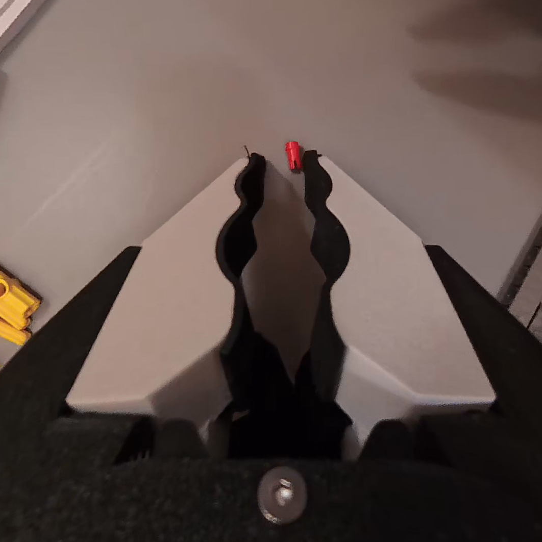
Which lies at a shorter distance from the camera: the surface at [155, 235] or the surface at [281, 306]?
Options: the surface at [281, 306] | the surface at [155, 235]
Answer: the surface at [155, 235]
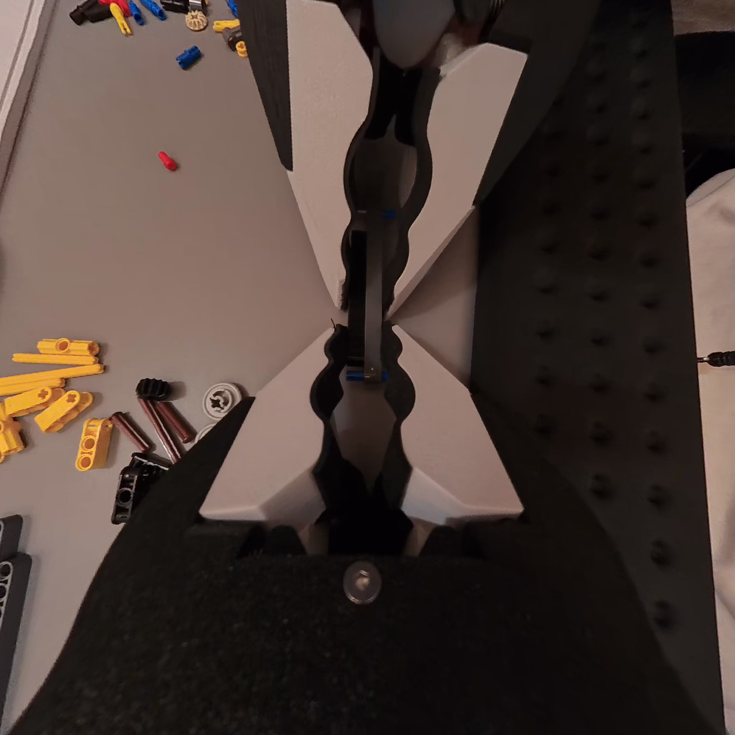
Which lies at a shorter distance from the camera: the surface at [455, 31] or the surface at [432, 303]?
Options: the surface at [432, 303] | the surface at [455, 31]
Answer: the surface at [455, 31]
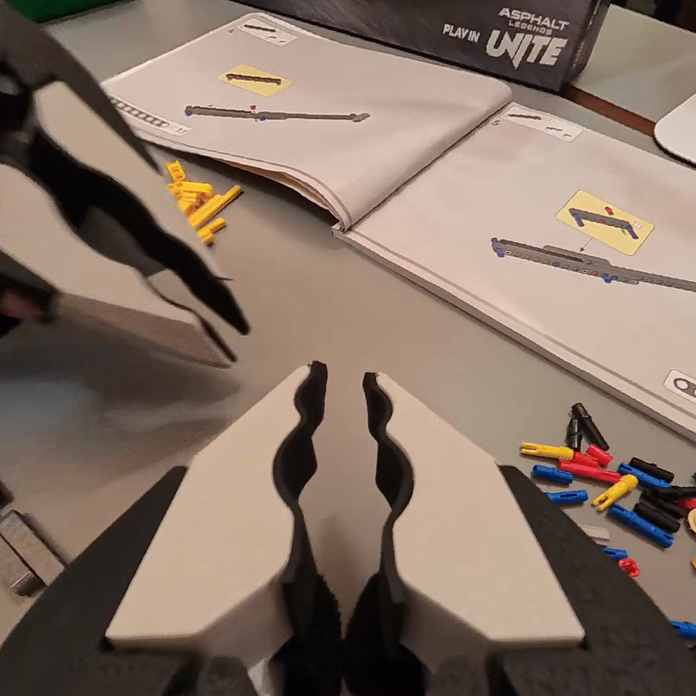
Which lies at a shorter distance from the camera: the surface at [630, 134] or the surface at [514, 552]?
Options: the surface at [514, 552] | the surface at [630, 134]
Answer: the surface at [514, 552]
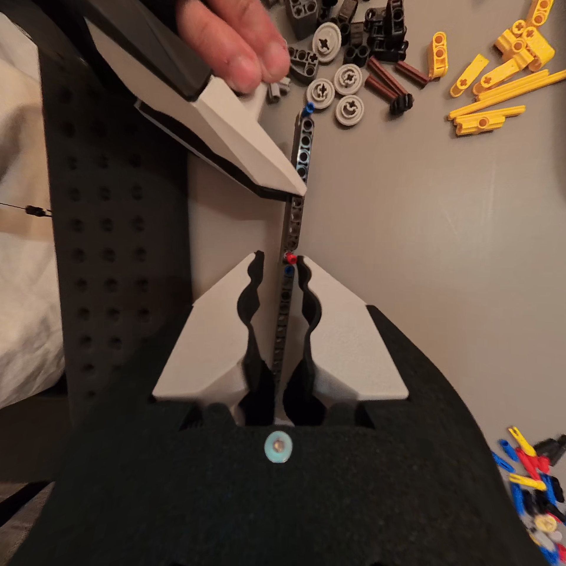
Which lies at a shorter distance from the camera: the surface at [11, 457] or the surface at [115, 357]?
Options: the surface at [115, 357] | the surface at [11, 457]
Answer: the surface at [115, 357]
